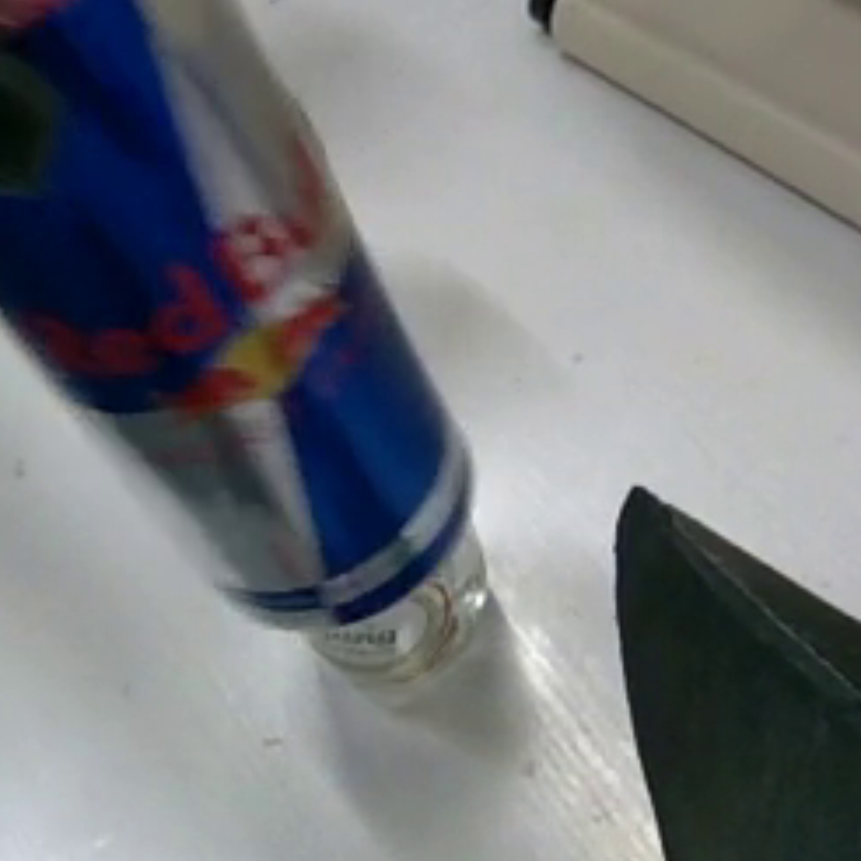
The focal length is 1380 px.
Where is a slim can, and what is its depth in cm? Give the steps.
Position in the image: (180, 267)
Endpoints: (19, 335), (325, 165)
Apparent size = √((325 - 19)² + (335 - 165)²) = 350 px
Physical size ≈ 4.7 cm
Distance from the camera = focal length · physical size / apparent size = 1380 · 4.7 / 350 = 18.5 cm
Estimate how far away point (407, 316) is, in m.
0.546
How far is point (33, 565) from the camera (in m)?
0.523
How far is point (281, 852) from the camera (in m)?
0.432
